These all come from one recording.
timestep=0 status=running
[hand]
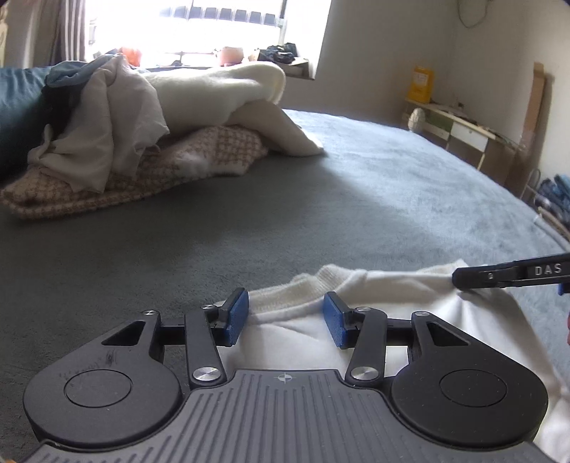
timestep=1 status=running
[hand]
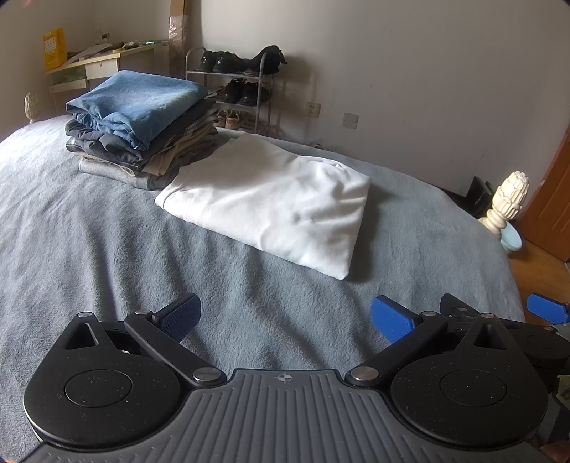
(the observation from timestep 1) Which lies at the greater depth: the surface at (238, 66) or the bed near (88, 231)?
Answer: The surface at (238, 66).
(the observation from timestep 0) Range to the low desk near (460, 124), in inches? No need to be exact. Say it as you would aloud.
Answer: Fifty inches.
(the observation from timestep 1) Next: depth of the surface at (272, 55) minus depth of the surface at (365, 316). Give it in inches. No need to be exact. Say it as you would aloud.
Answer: Thirty-two inches.
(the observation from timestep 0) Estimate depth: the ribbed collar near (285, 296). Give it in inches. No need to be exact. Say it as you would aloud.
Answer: Six inches.
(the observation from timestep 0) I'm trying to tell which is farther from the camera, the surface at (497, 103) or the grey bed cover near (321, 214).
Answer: The surface at (497, 103).
